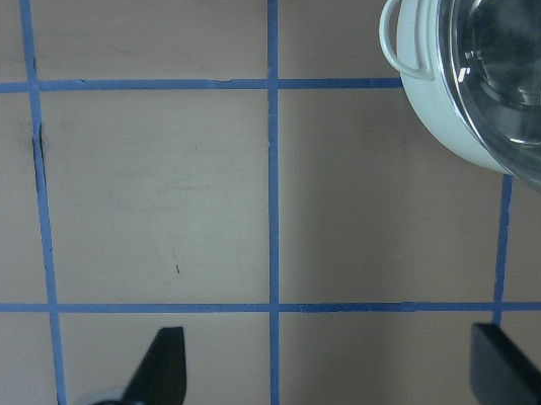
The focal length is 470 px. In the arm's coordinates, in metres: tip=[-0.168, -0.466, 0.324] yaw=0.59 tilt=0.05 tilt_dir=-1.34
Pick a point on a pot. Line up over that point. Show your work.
Pot: pixel (504, 19)
Spot straight below the gripper: (305, 175)
Error right in the picture: about 0.176 m
Error up in the picture: about 0.146 m
Picture right, in the arm's axes = (cos(yaw), sin(yaw)) = (cos(0.59), sin(0.59)) = (0.831, 0.556)
Picture up, in the arm's axes = (-sin(yaw), cos(yaw)) = (-0.556, 0.831)
Move = error right * picture right + error up * picture up = 0.176 * (0.831, 0.556) + 0.146 * (-0.556, 0.831) = (0.065, 0.219) m
Target = tip + move = (-0.168, -0.466) + (0.065, 0.219) = (-0.103, -0.247) m
Distance to move = sqrt(0.065^2 + 0.219^2) = 0.228 m
Lined up to begin with (within 0.02 m)? 0.228 >= 0.02, so no
